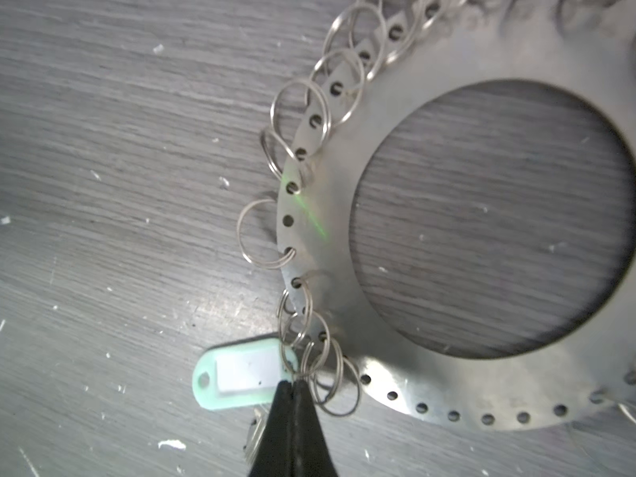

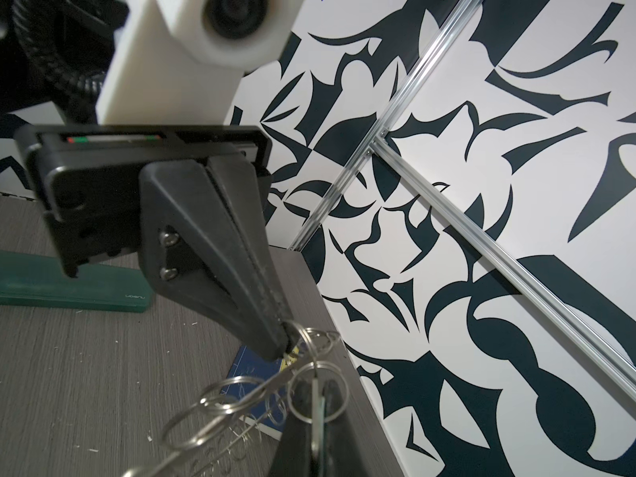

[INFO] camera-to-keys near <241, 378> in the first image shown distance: 113 millimeters.
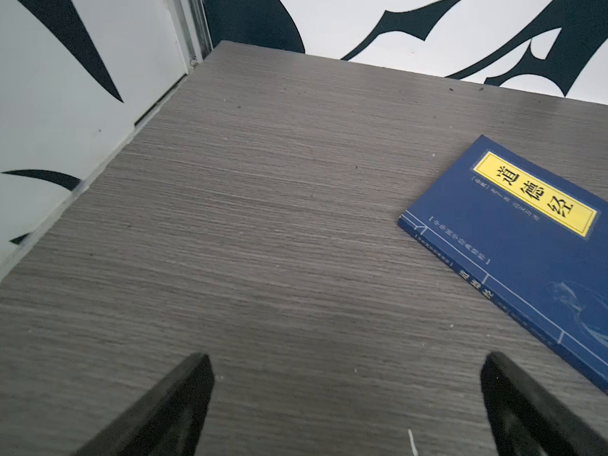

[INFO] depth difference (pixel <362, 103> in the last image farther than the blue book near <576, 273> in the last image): 142 millimeters.
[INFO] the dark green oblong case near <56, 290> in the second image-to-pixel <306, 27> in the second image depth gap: 164 millimeters.
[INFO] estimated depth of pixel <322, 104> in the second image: 660 millimeters.
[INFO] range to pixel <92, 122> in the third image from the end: 106 millimeters.
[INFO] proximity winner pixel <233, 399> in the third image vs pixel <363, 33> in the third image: Pixel <233, 399> in the third image.
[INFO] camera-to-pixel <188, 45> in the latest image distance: 418 millimeters.
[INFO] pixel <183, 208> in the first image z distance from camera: 108 millimeters.
